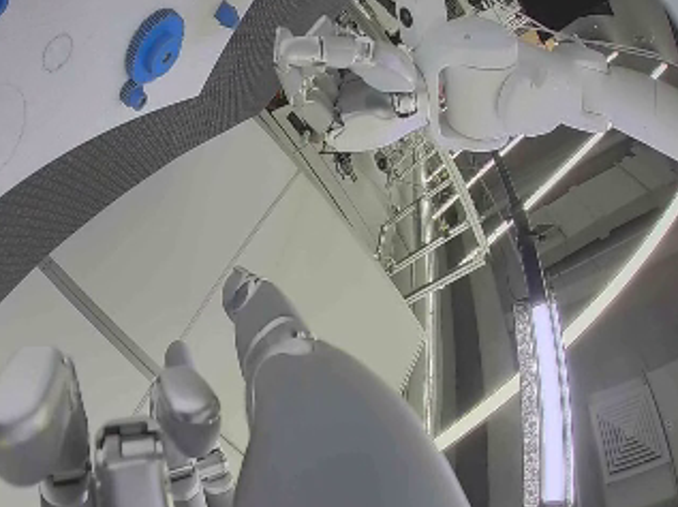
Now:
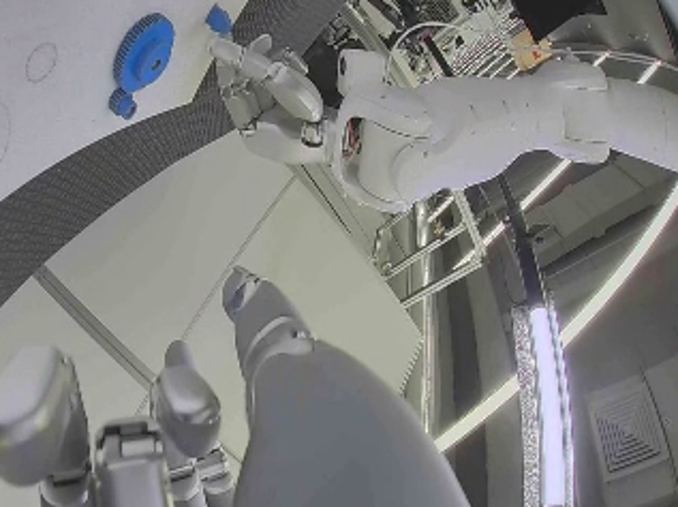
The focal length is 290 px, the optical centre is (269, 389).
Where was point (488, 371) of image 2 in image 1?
[490, 369]
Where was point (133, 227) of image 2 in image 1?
[138, 219]
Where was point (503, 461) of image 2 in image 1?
[504, 459]
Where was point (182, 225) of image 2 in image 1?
[187, 218]
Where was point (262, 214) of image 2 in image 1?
[266, 209]
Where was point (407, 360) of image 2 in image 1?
[409, 358]
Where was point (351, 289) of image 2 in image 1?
[355, 285]
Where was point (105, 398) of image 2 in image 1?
[107, 396]
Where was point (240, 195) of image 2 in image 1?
[245, 189]
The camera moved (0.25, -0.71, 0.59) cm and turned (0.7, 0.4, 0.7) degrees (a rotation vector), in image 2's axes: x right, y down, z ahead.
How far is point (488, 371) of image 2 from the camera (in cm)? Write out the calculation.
Same point in image 1: (490, 369)
Lens distortion: too large to triangulate
Estimated depth: about 218.7 cm
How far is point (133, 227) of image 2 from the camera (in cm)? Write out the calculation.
Same point in image 1: (138, 219)
Lens distortion: too large to triangulate
Estimated depth: about 90.3 cm
